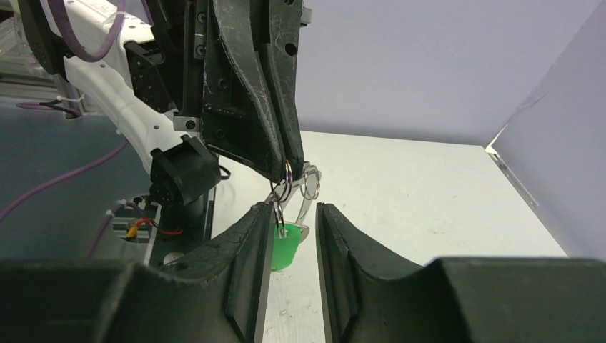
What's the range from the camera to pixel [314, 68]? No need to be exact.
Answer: I'd estimate 66 centimeters.
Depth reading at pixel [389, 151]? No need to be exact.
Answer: I'd estimate 76 centimeters.
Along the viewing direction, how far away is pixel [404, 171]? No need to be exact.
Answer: Around 71 centimeters.
